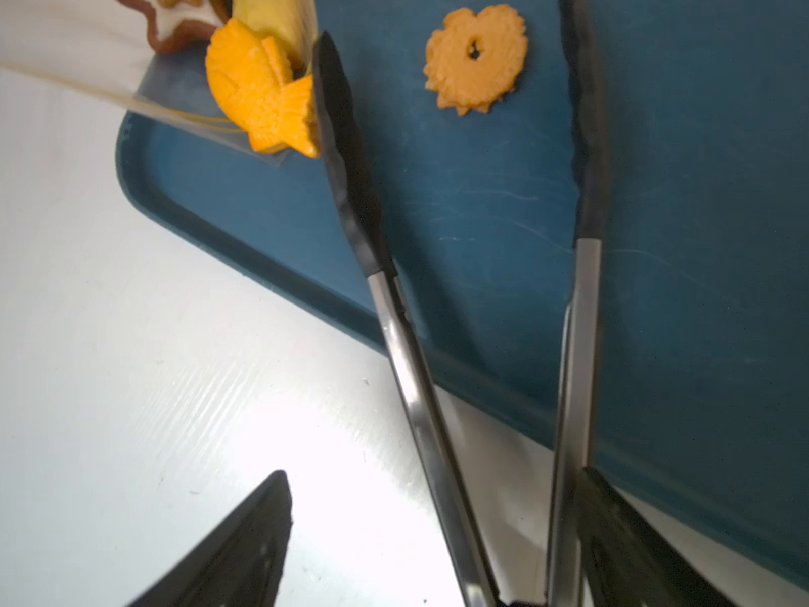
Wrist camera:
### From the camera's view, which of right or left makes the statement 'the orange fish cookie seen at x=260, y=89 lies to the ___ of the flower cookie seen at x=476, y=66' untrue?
right

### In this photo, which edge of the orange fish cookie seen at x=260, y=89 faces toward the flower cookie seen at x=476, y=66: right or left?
right

